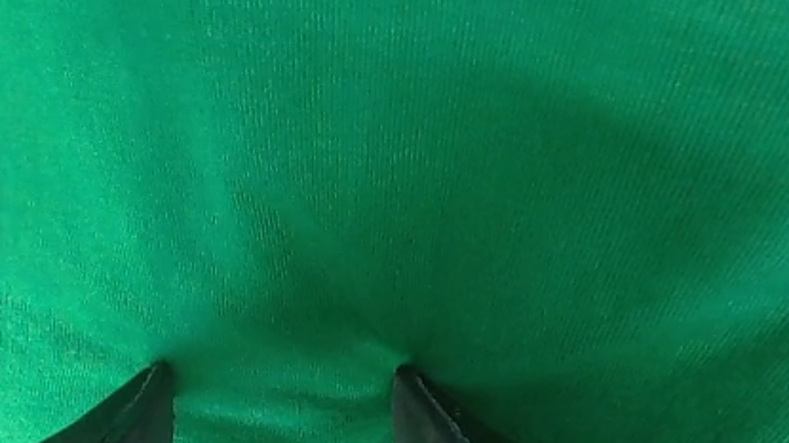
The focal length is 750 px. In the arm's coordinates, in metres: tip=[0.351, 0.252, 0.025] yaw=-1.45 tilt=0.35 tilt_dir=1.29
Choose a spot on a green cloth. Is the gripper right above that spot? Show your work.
Green cloth: at (291, 111)
Going straight down, the gripper lands at: (280, 379)
Offset right in the image ≈ 0.002 m
Offset up in the image ≈ 0.059 m
Image right, in the arm's axes = (cos(yaw), sin(yaw)) = (cos(-1.45), sin(-1.45)) = (0.121, -0.993)
Image up, in the arm's axes = (-sin(yaw), cos(yaw)) = (0.993, 0.121)
Move = offset right * image right + offset up * image up = 0.002 * (0.121, -0.993) + 0.059 * (0.993, 0.121) = (0.059, 0.005) m
New position = tip + move = (0.351, 0.252) + (0.059, 0.005) = (0.410, 0.257) m
Distance to move = sqrt(0.059^2 + 0.005^2) = 0.059 m
Lined up (within 0.02 m)? 0.059 >= 0.02, so no
